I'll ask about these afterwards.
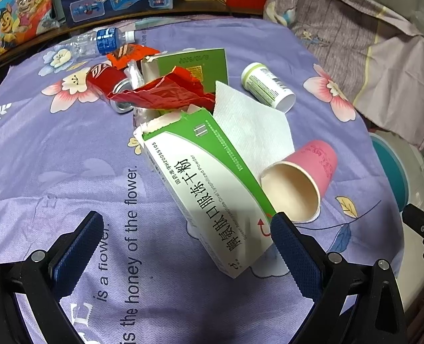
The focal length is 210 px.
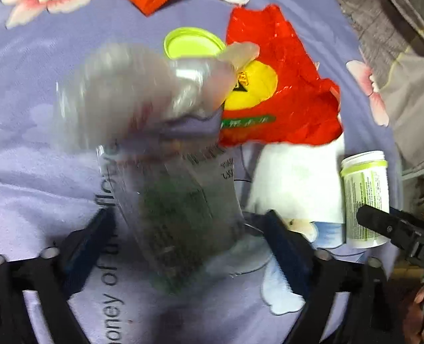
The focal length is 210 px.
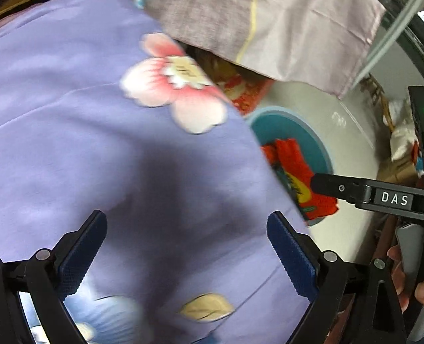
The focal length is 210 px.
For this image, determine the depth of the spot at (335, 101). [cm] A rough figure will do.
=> 137 centimetres
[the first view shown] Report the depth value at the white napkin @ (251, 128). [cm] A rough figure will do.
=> 24 centimetres
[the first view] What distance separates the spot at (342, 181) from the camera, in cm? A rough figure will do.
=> 26 centimetres
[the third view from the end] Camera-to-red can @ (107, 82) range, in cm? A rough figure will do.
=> 24 centimetres
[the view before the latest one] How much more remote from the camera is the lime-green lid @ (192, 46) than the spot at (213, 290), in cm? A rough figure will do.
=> 3 centimetres
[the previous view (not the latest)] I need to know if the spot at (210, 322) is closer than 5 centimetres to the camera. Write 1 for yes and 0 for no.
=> 0
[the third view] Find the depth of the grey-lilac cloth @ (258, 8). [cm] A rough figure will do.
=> 43 centimetres
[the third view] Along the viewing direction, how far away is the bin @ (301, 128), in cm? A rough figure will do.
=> 41 centimetres
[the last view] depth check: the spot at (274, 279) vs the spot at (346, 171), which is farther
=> the spot at (346, 171)
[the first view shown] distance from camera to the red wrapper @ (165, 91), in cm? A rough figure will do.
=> 15 centimetres
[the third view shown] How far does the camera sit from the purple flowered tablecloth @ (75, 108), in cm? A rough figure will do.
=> 18 centimetres
